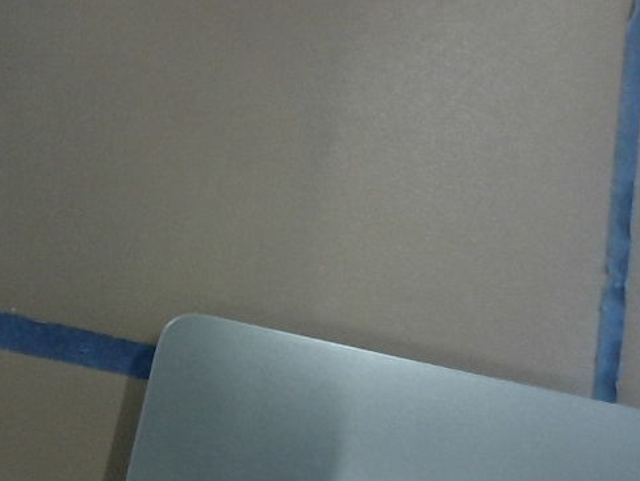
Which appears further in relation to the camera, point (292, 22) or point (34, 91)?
point (292, 22)

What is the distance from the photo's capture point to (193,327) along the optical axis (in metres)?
0.169

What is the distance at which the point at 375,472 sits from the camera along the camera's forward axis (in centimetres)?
17.5

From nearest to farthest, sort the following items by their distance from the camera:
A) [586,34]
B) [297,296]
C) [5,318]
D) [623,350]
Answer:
[5,318]
[297,296]
[623,350]
[586,34]

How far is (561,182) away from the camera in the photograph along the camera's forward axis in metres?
0.221

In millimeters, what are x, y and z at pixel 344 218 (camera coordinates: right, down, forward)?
(8, -7, 197)

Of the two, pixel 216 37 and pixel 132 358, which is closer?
pixel 132 358

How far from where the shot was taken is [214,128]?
0.191m

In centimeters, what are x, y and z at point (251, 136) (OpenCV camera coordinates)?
(-2.2, -3.3, 19.4)

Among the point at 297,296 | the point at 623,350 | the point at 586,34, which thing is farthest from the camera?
the point at 586,34

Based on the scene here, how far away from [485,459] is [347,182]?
9.6 centimetres

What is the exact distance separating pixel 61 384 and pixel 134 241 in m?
0.045

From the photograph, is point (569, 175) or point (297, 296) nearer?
point (297, 296)

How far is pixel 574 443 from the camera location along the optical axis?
19.4 centimetres

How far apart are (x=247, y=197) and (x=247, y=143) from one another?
0.057ft

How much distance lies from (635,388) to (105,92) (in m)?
0.200

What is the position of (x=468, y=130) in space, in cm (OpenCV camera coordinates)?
(5.1, -3.7, 21.5)

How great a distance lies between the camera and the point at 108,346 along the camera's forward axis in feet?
0.557

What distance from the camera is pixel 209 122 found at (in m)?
0.191

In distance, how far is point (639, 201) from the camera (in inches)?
9.00

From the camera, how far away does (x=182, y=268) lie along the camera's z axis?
0.590 ft

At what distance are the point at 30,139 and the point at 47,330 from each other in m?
0.056

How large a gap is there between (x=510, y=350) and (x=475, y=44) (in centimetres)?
10.7
